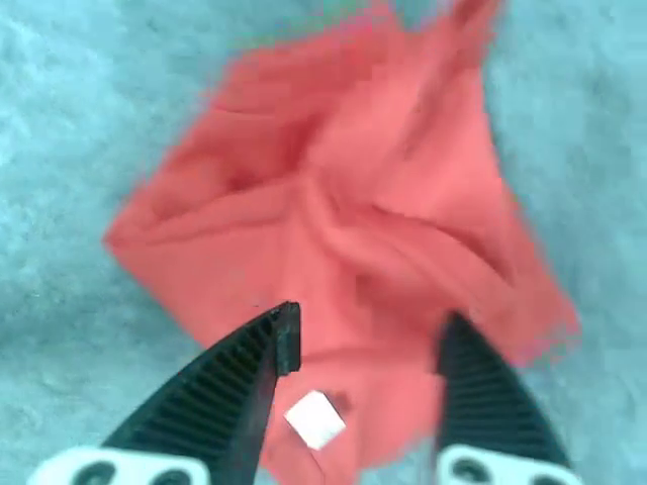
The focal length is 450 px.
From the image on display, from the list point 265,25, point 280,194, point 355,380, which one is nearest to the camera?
point 265,25

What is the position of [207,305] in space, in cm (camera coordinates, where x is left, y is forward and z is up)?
(5.4, 19.6, -2.7)

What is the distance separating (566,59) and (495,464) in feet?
0.500

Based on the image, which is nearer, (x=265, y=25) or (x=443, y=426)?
(x=443, y=426)

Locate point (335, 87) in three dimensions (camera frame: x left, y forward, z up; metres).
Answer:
(0.000, 0.169, 0.058)

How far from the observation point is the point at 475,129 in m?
0.175

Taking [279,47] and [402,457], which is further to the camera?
[402,457]

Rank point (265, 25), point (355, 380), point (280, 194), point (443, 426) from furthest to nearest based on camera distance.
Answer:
point (355, 380), point (280, 194), point (265, 25), point (443, 426)

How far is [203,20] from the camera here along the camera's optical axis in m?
0.160

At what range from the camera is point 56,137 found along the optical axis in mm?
171

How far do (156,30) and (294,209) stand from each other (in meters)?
0.080

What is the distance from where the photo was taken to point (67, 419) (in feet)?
0.696

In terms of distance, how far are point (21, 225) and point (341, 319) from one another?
13.5cm

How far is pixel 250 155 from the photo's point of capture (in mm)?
176

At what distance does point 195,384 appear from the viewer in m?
0.095

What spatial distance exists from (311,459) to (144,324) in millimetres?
104

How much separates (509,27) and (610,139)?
0.060m

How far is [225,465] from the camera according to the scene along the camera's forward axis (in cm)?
7.7

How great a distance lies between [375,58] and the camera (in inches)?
6.51

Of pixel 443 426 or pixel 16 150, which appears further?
pixel 16 150

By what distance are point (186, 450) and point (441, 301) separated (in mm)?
137

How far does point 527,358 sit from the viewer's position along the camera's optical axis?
0.685ft

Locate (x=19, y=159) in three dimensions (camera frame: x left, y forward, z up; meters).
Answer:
(0.119, 0.173, 0.032)
